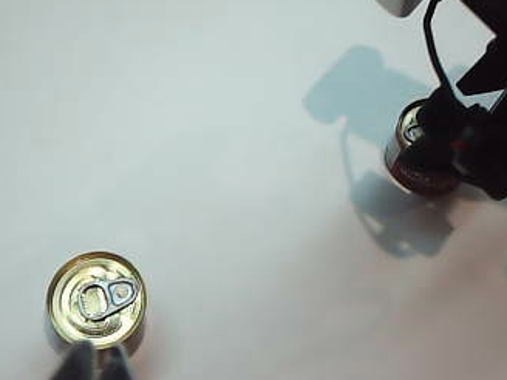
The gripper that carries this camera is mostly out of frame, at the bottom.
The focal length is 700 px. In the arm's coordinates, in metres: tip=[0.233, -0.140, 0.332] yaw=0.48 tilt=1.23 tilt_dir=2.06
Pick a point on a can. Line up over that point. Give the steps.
Can: pixel (96, 294)
Spot straight below the gripper: below the image
Error right in the image: about -0.031 m
Error up in the image: about 0.121 m
Image right, in the arm's axes = (cos(yaw), sin(yaw)) = (cos(0.48), sin(0.48)) = (0.887, 0.462)
Image up, in the arm's axes = (-sin(yaw), cos(yaw)) = (-0.462, 0.887)
Move = error right * image right + error up * image up = -0.031 * (0.887, 0.462) + 0.121 * (-0.462, 0.887) = (-0.083, 0.093) m
New position = tip + move = (0.233, -0.140) + (-0.083, 0.093) = (0.150, -0.047) m
Length of the move = sqrt((-0.083)^2 + 0.093^2) = 0.125 m
Already lined up (within 0.02 m)? 0.125 >= 0.02, so no
